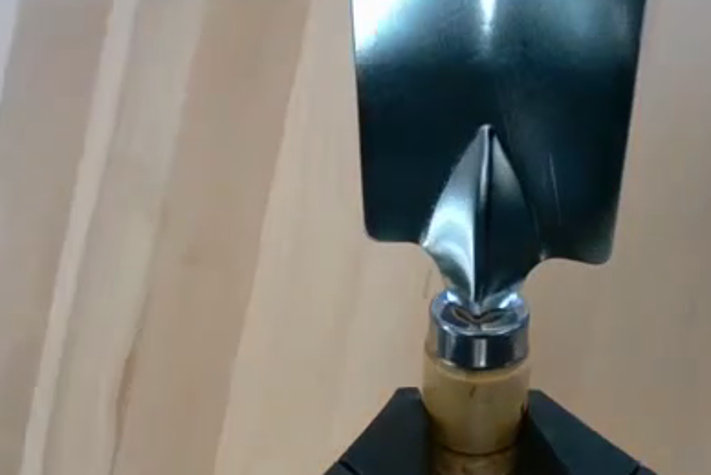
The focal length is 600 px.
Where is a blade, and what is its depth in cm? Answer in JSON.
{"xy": [499, 55], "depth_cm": 7.3}
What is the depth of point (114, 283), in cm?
26.7
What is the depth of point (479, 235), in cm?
8.1
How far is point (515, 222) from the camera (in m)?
0.081
